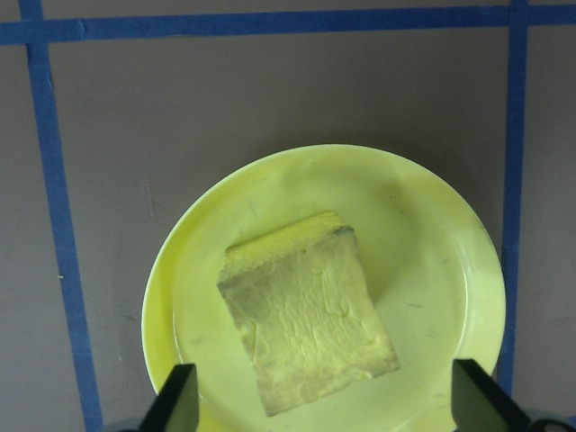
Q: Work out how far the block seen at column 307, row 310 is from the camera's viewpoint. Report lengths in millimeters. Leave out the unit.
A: 171
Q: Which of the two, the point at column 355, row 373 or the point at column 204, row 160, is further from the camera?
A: point at column 204, row 160
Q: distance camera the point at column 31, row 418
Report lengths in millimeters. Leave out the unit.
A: 225
